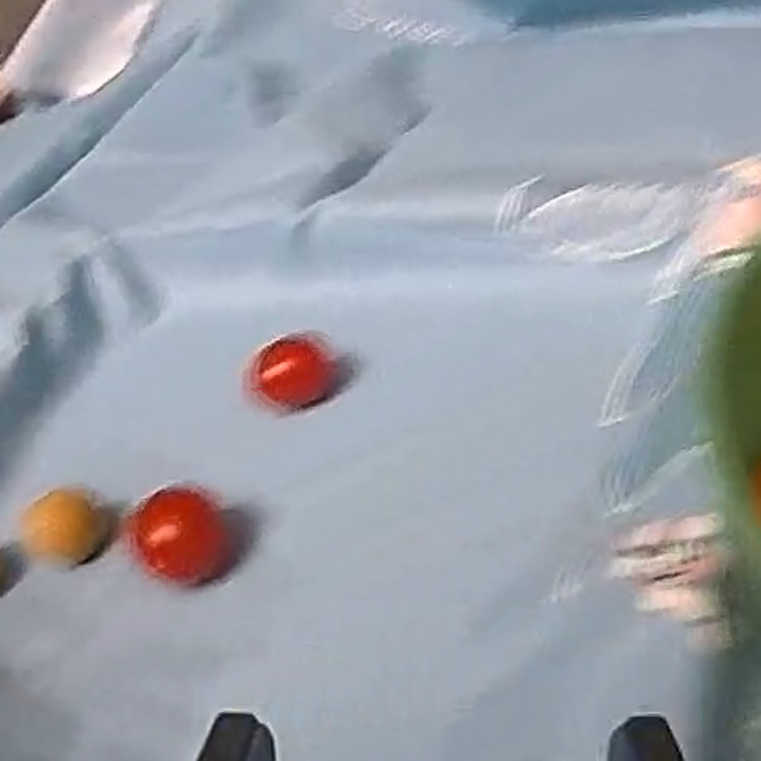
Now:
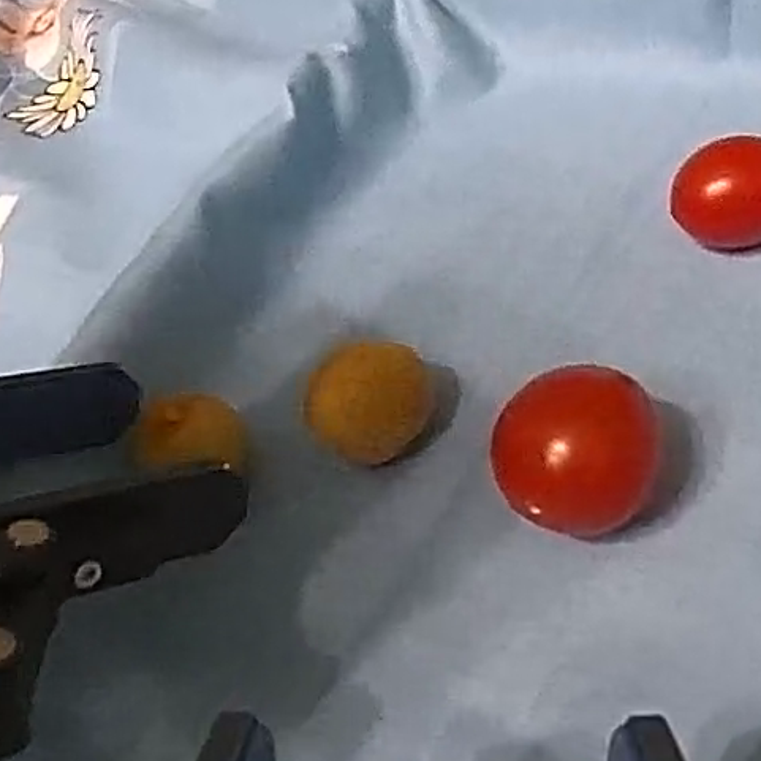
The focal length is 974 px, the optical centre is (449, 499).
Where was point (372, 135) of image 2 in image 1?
[78, 356]
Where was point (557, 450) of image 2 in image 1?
[157, 531]
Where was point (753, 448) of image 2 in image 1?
[286, 524]
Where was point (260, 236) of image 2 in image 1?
[1, 432]
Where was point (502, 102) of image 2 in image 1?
[161, 325]
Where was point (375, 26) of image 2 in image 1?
[76, 281]
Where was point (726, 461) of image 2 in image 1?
[270, 533]
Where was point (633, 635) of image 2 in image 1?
[210, 634]
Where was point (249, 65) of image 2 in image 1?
out of view
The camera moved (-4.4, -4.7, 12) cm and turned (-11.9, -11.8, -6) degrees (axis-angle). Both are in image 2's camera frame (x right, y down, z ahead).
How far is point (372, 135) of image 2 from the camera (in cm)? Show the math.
Match in image 1: (78, 356)
Lens distortion: too large to triangulate
Depth ≈ 26.6 cm
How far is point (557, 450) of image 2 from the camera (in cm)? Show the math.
Match in image 1: (157, 531)
Lens distortion: too large to triangulate
Depth ≈ 16.6 cm
